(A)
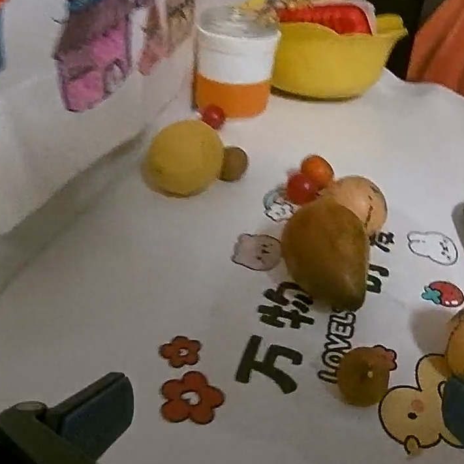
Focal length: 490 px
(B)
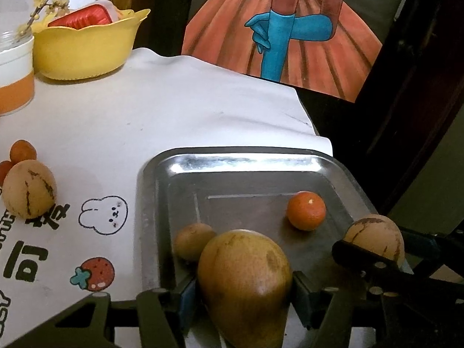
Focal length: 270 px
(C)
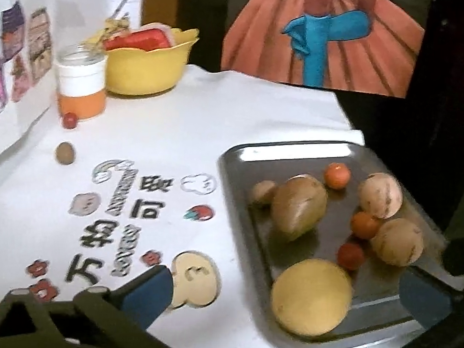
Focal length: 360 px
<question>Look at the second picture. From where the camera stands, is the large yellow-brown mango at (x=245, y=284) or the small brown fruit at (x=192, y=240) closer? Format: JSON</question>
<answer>{"answer": "large yellow-brown mango"}</answer>
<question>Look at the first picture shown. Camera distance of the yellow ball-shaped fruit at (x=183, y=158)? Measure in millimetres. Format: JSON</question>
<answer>{"answer_mm": 341}</answer>
